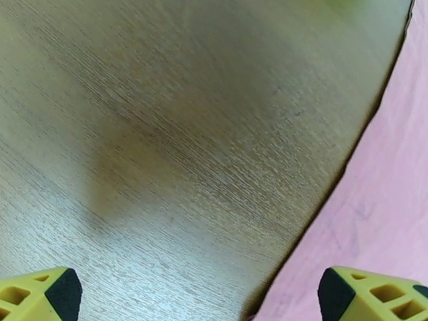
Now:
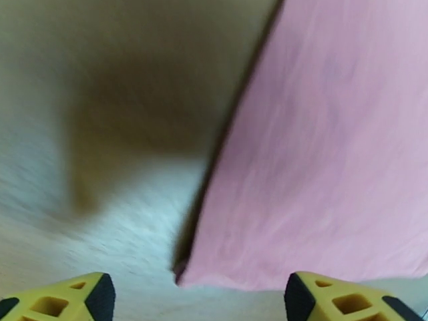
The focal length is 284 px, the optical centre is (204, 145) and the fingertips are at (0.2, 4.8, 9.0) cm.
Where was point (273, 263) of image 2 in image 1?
out of view
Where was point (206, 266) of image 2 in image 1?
[266, 318]
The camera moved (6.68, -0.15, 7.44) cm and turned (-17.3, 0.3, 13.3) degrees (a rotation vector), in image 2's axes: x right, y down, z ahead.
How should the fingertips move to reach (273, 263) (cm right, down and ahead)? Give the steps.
Same point in image 1: out of view, so can't triangulate
Estimated depth ≈ 15.5 cm
Right of the camera ≈ 4.2 cm
Down from the camera ≈ 7.0 cm
Offset = (right, down, depth) − fingertips = (4.2, 7.0, 15.5) − (0.2, 4.8, 9.0) = (4.0, 2.2, 6.5) cm
Between the fingers? no
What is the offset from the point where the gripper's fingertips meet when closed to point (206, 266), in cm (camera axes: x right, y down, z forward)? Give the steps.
Same point in image 1: (266, 318)
Lens distortion: too large to triangulate
Estimated depth ≈ 14.0 cm
Right of the camera ≈ 0.1 cm
Down from the camera ≈ 6.4 cm
Offset = (right, down, depth) − fingertips = (0.1, 6.4, 14.0) − (0.2, 4.8, 9.0) = (-0.1, 1.6, 5.0) cm
Between the fingers? no
